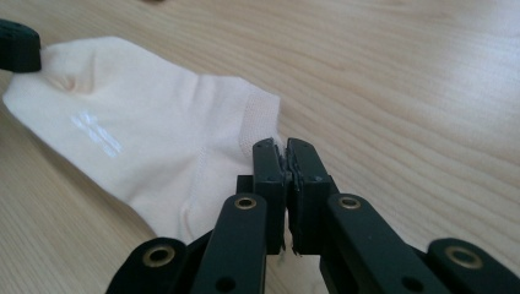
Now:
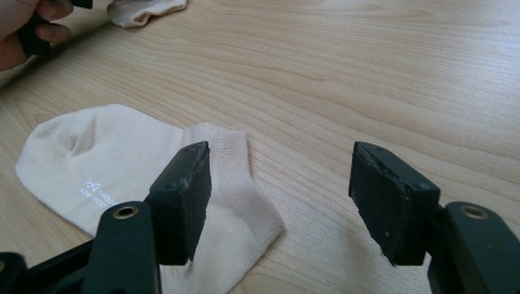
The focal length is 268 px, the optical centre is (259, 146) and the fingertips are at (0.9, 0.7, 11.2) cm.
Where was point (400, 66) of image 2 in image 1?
[418, 65]
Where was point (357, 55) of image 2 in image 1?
[379, 49]
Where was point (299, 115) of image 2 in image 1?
[320, 101]
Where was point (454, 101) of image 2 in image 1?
[464, 104]
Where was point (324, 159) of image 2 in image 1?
[342, 146]
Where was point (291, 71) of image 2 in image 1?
[314, 57]
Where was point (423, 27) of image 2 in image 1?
[444, 30]
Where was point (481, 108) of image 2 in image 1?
[487, 114]
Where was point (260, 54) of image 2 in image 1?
[283, 36]
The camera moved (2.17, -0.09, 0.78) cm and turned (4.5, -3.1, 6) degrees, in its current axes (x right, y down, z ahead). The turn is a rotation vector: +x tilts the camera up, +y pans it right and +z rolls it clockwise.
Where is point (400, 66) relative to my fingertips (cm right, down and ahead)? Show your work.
In image 1: (418, 65)
Lens distortion: small
Without the rotation = (418, 65) rotated by (-4.5, 3.1, -6) degrees = (426, 68)
Shift in x = 426 - 400 = 26 px
Pixels from centre = 426 - 259 = 167 px
Depth = (focal length · move right - pixels from centre · move ahead) / shift = (268 · 2.17 - 167 · 0.78) / 26 = (581.56 - 130.26) / 26 = 451.3 / 26 = 17.4 cm
Right of the camera = (x - centre x) · depth / focal length = (400 - 259) · 17.4 / 268 = 9.2 cm
Down from the camera = (y - centre y) · depth / focal length = (66 - 146) · 17.4 / 268 = -5.2 cm
Offset = (right, down, depth) - fingertips = (9.2, -5.2, 17.4) - (0.9, 0.7, 11.2) = (8.3, -5.9, 6.2) cm
Between the fingers? no
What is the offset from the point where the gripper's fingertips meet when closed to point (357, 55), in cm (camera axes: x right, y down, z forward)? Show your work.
In image 1: (379, 49)
Lens distortion: small
Without the rotation = (379, 49) rotated by (-4.5, 3.1, -6) degrees = (383, 57)
Shift in x = 383 - 357 = 26 px
Pixels from centre = 383 - 259 = 124 px
Depth = (focal length · move right - pixels from centre · move ahead) / shift = (268 · 2.17 - 124 · 0.78) / 26 = (581.56 - 96.72) / 26 = 484.84 / 26 = 18.6 cm
Right of the camera = (x - centre x) · depth / focal length = (357 - 259) · 18.6 / 268 = 6.8 cm
Down from the camera = (y - centre y) · depth / focal length = (55 - 146) · 18.6 / 268 = -6.3 cm
Offset = (right, down, depth) - fingertips = (6.8, -6.3, 18.6) - (0.9, 0.7, 11.2) = (5.9, -7.0, 7.4) cm
Between the fingers? no
